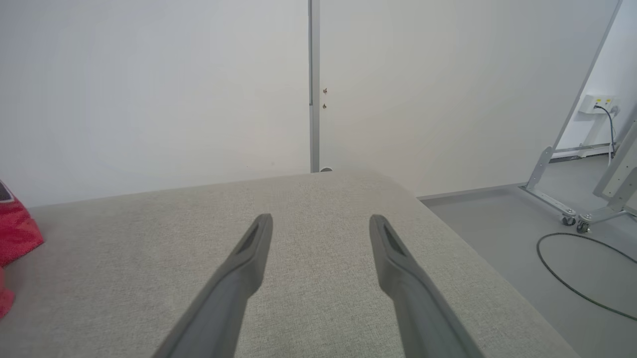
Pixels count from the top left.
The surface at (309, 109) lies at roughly 23 inches from the camera.
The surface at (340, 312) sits 9 inches from the camera.
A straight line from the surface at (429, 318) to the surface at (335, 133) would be 26 inches long.
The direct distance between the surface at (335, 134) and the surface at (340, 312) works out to 21 inches.
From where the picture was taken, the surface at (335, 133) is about 28 inches away.
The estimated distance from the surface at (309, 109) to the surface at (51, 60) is 19 inches.
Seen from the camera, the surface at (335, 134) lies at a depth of 28 inches.
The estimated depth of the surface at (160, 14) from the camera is 17 inches.
